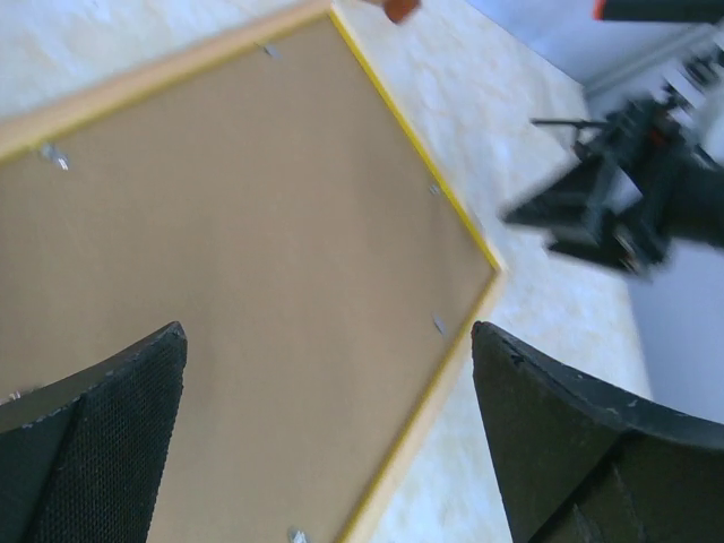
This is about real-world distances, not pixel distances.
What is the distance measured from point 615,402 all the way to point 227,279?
26.8 cm

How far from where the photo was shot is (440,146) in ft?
1.715

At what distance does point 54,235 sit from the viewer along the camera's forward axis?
0.256 metres

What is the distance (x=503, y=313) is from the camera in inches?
20.63

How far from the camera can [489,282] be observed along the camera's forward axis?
518 millimetres

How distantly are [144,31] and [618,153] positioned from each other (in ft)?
1.093

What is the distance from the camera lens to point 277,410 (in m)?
0.322

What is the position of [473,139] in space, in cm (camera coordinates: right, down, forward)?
(12.7, -15.1, 57.0)

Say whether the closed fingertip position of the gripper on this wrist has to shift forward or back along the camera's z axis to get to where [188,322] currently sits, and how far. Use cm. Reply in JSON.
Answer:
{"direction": "forward", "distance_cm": 14.6}

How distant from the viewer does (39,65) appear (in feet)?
0.892

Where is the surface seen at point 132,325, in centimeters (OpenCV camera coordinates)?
(-13.2, 3.1, 27.3)

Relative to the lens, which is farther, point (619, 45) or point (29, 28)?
point (619, 45)

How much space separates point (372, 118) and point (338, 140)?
5.7 centimetres

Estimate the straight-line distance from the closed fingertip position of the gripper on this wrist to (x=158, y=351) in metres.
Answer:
0.050

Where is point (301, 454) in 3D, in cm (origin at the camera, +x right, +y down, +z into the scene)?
(-4.1, 12.3, 32.6)

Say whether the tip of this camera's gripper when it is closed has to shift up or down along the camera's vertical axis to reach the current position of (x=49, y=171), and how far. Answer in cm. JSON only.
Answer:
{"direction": "up", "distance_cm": 7.6}

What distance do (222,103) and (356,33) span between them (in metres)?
0.193

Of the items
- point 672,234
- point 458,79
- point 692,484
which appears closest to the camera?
point 692,484

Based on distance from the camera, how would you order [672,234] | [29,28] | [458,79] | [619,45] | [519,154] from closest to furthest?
[29,28], [672,234], [458,79], [519,154], [619,45]

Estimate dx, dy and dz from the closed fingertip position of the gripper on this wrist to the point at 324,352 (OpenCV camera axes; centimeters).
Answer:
(-1.8, 4.0, 20.9)

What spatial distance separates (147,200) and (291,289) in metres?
0.115

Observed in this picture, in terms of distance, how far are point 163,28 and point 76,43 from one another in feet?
0.212

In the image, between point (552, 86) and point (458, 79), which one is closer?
point (458, 79)

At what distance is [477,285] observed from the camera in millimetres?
505

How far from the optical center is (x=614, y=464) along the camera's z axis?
0.254 feet

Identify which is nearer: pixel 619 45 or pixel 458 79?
pixel 458 79

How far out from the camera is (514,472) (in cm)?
11.7
